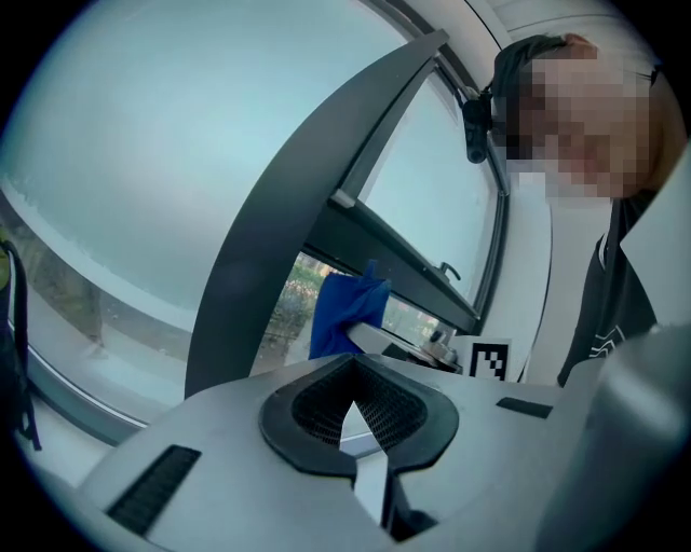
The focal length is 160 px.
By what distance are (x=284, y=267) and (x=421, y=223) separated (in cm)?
40.2

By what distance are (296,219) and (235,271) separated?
8.4 centimetres

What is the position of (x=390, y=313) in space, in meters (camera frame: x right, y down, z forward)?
(0.130, 0.124, 0.505)

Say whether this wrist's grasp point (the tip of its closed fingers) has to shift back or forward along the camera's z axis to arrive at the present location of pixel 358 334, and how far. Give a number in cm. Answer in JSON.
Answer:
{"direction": "forward", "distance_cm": 6.5}

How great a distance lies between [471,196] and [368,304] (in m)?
0.75

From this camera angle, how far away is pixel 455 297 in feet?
1.55

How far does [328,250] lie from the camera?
0.25 meters

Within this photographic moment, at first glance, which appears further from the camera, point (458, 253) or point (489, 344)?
point (458, 253)

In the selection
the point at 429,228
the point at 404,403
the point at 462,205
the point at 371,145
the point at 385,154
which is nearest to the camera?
the point at 404,403

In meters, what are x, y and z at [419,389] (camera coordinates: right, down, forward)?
(0.031, 0.051, 0.060)

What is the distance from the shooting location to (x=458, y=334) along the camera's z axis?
0.72 metres

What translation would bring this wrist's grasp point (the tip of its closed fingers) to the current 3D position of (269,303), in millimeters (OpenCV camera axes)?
(-96, -21, 58)

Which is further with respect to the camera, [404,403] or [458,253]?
[458,253]

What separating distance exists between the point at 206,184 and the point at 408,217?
423mm

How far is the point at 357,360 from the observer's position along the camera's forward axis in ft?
0.31

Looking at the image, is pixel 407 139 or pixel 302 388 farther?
pixel 407 139

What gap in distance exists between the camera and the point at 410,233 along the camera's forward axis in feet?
1.36

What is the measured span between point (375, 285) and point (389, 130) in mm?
292

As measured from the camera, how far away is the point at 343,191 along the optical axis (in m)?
0.22

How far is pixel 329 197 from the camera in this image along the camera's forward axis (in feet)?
0.73

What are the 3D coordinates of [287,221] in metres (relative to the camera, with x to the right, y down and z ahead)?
(-0.066, -0.057, 0.165)

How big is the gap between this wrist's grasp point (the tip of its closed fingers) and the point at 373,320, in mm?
78

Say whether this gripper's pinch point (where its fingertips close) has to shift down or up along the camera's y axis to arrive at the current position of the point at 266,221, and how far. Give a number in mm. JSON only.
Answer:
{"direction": "up", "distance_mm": 108}

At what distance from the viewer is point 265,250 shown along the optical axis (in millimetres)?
158

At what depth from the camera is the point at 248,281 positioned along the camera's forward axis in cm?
15.4

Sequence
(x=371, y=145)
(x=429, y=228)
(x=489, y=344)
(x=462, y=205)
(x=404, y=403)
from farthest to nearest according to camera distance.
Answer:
(x=462, y=205) → (x=429, y=228) → (x=371, y=145) → (x=489, y=344) → (x=404, y=403)

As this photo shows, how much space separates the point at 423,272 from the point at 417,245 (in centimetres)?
9.9
